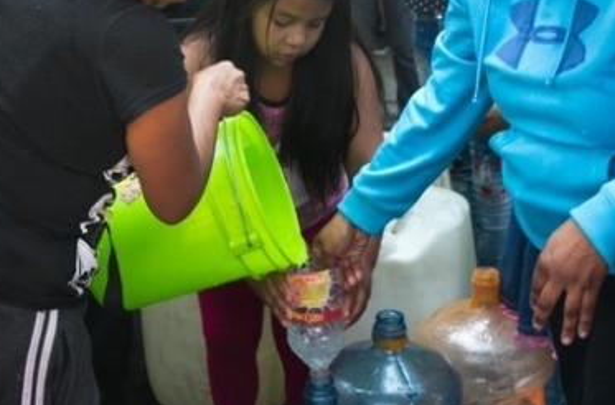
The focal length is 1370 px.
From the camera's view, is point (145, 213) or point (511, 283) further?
point (511, 283)

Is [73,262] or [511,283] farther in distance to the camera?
[511,283]

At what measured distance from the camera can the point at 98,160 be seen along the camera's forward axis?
6.81ft

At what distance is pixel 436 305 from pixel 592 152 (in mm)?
1516

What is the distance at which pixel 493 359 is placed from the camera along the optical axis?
136 inches

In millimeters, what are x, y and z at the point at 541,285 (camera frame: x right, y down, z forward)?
(377, 134, 2211)

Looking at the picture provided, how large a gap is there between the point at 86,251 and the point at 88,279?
6cm

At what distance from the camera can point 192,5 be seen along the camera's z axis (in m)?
5.01

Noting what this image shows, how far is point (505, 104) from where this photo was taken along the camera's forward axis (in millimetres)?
2368

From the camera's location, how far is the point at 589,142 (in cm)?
224

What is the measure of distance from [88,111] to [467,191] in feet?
8.74

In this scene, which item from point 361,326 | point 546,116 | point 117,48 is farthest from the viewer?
point 361,326

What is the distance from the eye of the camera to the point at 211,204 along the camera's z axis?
98.5 inches

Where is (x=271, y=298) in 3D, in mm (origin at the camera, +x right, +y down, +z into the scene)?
(-77, 205, 2911)

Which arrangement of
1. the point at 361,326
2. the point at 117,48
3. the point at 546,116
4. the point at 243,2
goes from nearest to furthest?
the point at 117,48
the point at 546,116
the point at 243,2
the point at 361,326

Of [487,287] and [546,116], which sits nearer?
[546,116]

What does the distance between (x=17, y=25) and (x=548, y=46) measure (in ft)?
2.81

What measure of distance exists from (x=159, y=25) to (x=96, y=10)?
91 millimetres

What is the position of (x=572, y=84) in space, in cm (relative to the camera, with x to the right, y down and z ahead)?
(42, -19, 220)

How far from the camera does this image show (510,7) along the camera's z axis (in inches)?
92.1

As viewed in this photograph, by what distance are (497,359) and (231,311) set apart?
70 cm

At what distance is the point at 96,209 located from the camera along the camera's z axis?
7.14 ft

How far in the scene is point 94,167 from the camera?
82.4 inches
